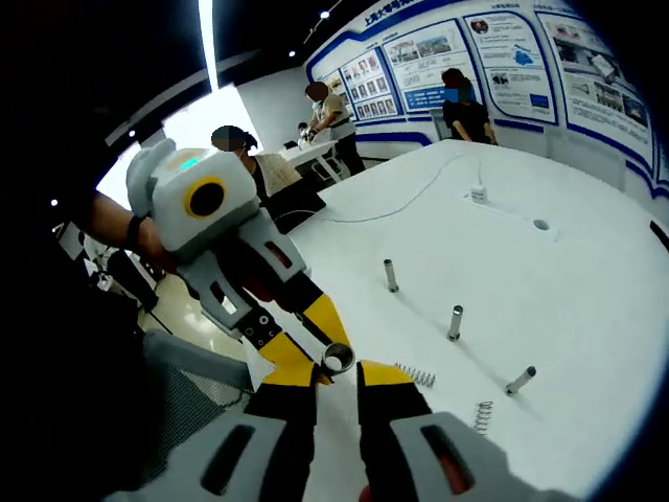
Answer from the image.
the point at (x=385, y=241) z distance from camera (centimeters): 43.7
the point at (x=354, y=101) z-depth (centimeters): 299.9
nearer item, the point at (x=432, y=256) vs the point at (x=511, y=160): point at (x=432, y=256)
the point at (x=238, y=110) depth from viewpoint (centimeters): 336.3
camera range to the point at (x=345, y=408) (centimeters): 21.2
